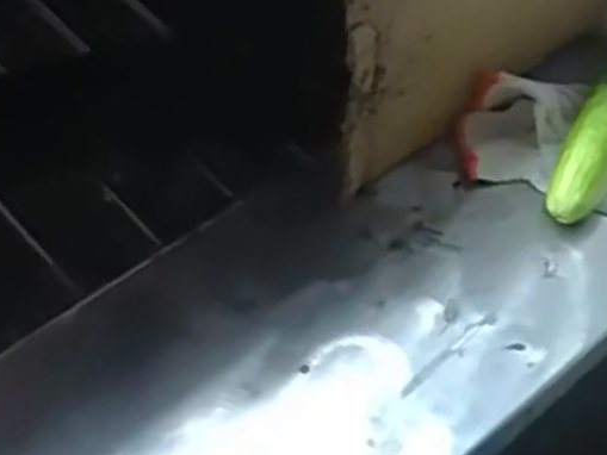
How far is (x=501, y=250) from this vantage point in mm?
604

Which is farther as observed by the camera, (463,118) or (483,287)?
(463,118)

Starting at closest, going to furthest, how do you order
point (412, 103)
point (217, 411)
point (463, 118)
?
point (217, 411) < point (412, 103) < point (463, 118)

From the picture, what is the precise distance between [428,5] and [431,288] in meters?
0.171

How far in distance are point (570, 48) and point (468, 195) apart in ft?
0.545

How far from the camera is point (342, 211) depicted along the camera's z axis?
62.9 cm

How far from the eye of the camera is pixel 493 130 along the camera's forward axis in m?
0.653

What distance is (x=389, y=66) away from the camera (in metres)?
0.553

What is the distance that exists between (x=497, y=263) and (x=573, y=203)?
62 mm

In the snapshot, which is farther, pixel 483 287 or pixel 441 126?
pixel 441 126

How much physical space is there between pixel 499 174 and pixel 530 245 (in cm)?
5.8

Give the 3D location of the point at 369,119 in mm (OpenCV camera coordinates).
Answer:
(40, -65, 575)

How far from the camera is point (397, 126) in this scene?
0.607 meters

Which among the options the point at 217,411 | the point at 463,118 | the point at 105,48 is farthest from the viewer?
the point at 105,48

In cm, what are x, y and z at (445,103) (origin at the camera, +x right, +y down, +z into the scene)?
(9.6, -8.4, 63.9)

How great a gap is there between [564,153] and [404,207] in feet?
0.362

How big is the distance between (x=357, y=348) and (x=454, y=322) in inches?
2.44

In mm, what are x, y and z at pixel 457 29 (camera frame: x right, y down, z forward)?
(95, -123, 582)

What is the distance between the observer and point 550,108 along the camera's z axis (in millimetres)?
641

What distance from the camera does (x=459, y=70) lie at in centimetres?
62.6

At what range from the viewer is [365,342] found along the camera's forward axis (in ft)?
1.854

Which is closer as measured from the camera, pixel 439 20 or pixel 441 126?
pixel 439 20

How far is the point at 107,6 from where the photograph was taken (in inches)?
32.52
